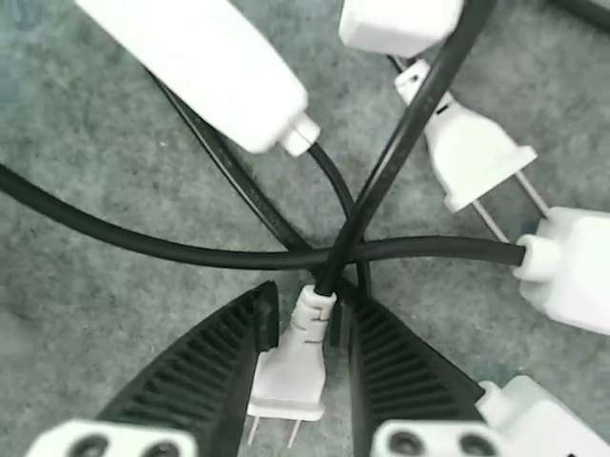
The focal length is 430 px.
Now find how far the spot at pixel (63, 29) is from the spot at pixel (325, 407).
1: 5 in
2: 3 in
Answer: 1
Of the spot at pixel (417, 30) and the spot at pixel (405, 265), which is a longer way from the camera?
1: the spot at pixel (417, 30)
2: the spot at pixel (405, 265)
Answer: 2
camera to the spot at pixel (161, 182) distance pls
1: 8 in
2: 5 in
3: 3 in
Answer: 2
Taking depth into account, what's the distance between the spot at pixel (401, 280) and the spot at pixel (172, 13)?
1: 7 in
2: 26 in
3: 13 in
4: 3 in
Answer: 4
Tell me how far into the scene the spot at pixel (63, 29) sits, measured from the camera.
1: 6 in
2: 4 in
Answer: 2
